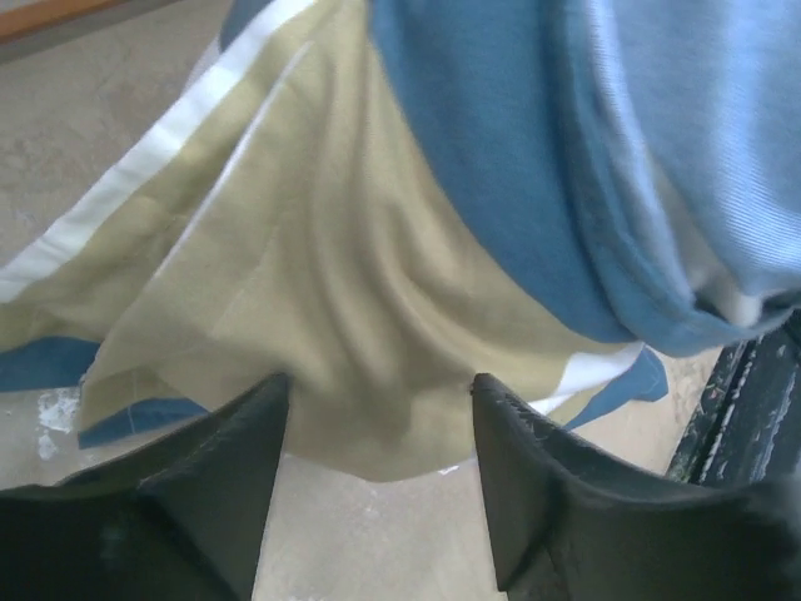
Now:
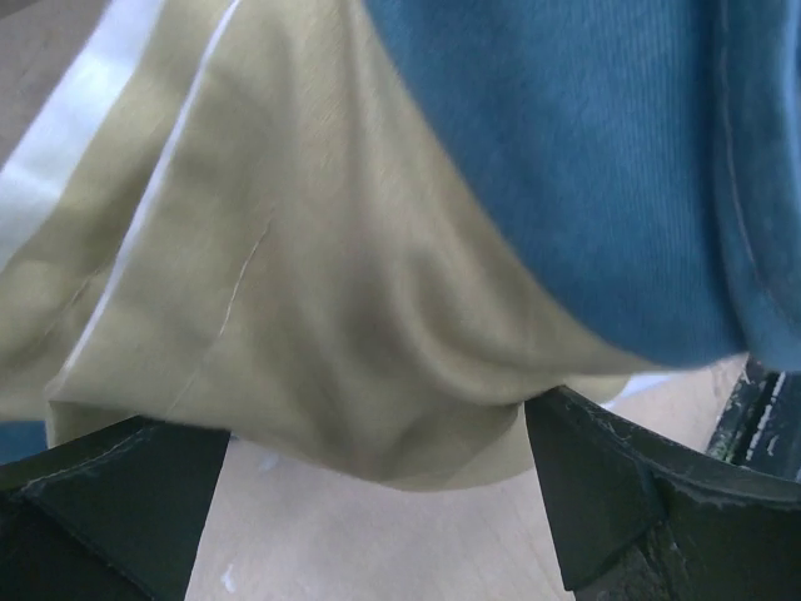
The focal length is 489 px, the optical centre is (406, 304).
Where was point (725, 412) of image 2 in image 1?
[683, 438]
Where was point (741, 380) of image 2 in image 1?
[697, 410]
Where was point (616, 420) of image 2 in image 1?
on the gripper
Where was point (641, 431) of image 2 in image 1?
on the gripper
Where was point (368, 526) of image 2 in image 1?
[377, 516]
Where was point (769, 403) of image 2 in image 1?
[720, 432]
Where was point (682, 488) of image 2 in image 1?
on the gripper
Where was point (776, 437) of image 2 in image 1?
[726, 462]
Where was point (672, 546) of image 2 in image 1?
on the gripper
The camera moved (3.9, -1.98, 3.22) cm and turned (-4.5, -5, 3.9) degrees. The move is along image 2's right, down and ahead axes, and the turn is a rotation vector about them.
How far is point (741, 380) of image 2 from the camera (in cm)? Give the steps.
Same point in image 1: (697, 410)
Lens distortion: small
Without the rotation = (697, 410) rotated by (4.5, 5, -3.9) degrees = (760, 353)
Disparity in y = 353 - 380 = -27 px
Pixels from centre = 353 - 304 = 49 px
Depth = (focal length × move down - pixels from centre × move ahead) / disparity = (489 × (-1.98) - 49 × 3.22) / (-27) = (-968.22 - 157.78) / (-27) = -1126 / (-27) = 41.7 cm
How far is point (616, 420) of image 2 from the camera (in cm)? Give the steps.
Same point in image 1: it moves with the camera, so can't triangulate
Depth by eye ≈ 10.6 cm
